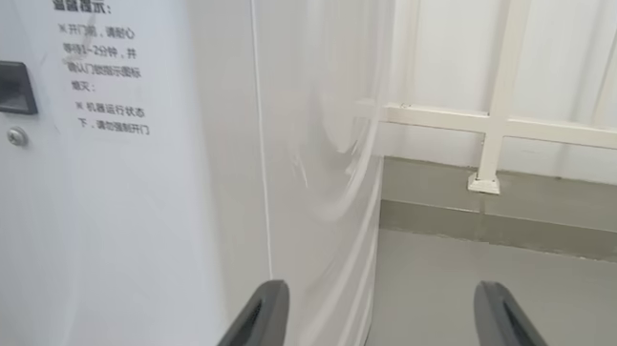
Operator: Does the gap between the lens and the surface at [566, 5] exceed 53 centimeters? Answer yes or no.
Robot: yes
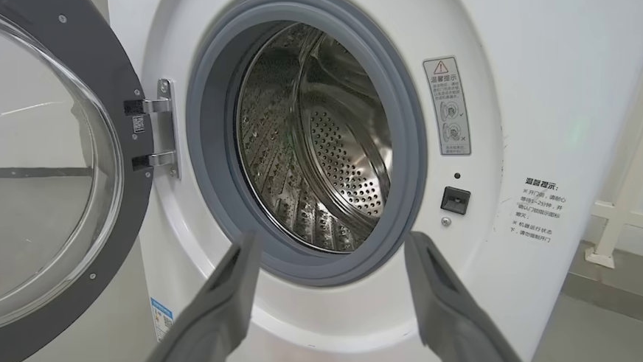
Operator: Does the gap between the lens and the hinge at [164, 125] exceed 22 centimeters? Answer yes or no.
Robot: yes
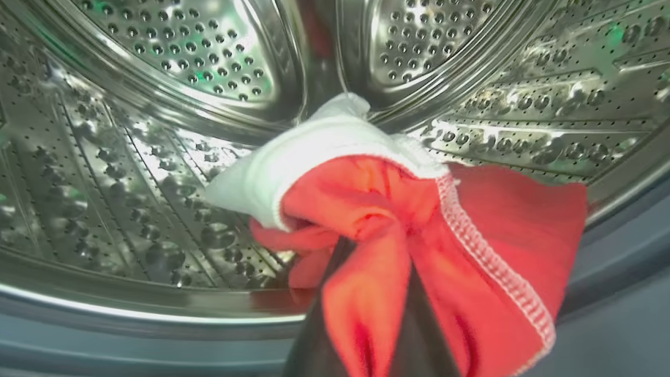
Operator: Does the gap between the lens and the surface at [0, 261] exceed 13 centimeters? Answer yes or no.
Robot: yes
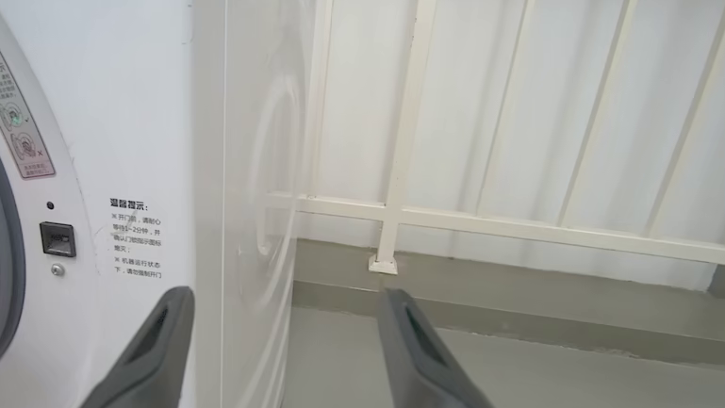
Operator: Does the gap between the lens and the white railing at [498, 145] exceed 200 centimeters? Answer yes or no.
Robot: no
